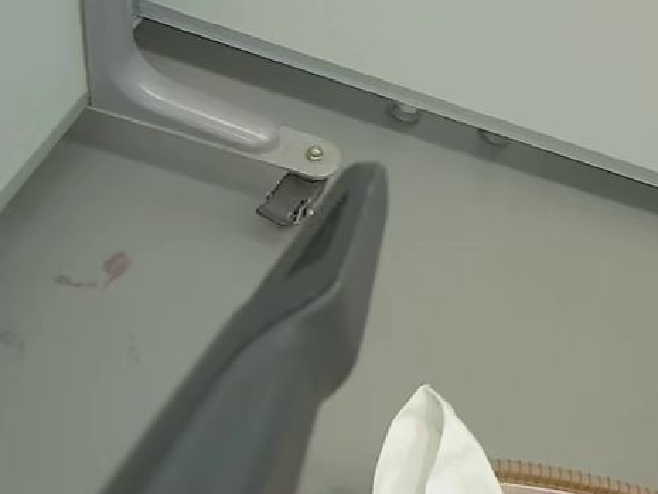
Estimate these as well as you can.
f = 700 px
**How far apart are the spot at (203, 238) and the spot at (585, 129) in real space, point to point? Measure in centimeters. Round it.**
They're about 39 cm apart.

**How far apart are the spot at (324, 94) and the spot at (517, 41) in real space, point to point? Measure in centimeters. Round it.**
They're about 25 cm apart.

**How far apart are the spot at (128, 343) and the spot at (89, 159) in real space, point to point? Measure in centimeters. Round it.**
They're about 19 cm apart.

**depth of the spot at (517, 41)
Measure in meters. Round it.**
Roughly 0.62 m from the viewpoint.

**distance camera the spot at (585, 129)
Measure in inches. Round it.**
Around 27 in.

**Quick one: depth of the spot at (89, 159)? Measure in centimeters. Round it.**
The depth is 68 cm.

